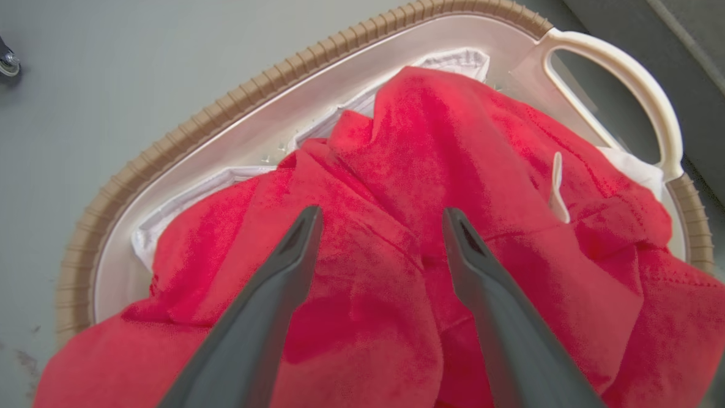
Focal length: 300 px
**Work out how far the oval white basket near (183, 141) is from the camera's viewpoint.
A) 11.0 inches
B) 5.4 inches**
B

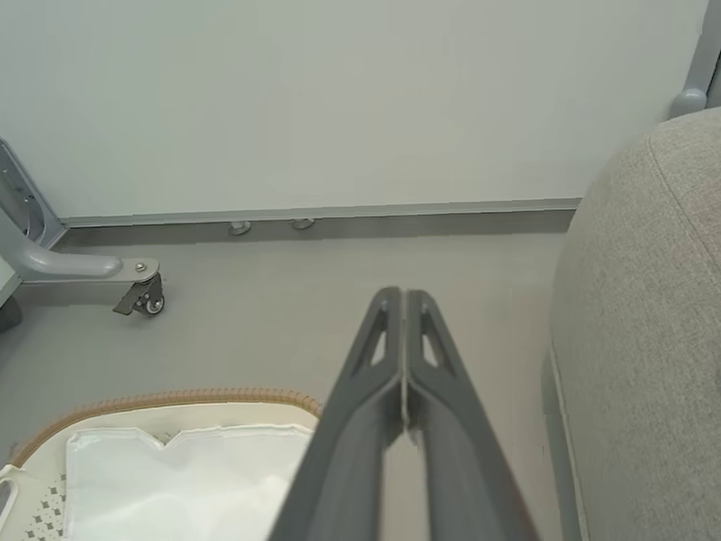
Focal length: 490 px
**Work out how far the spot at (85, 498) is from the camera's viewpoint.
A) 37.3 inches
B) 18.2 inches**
B

